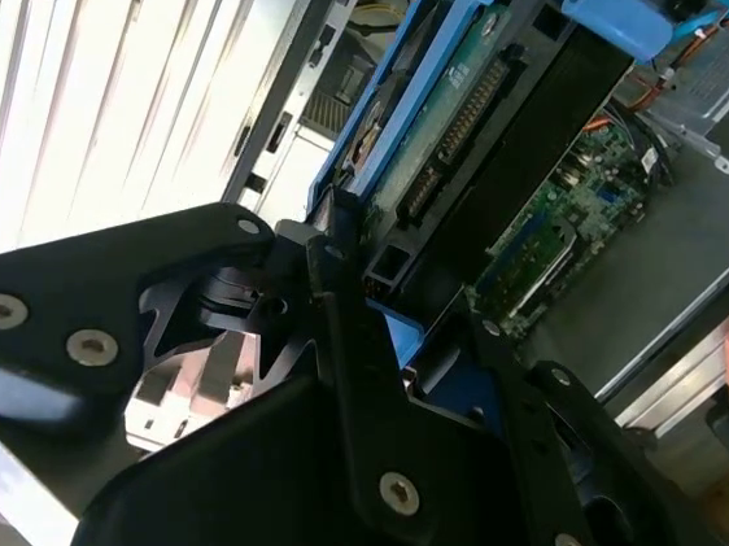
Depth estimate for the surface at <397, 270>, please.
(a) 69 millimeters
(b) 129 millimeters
(b)
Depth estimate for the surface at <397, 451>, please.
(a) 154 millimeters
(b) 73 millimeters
(b)
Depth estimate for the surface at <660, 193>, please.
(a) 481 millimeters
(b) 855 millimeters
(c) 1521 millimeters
(a)
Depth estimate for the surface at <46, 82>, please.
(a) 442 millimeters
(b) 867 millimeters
(a)
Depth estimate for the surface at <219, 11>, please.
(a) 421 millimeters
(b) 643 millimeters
(a)
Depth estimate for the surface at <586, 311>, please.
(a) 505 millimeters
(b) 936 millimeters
(a)
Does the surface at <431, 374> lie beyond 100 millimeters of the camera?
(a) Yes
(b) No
(a)
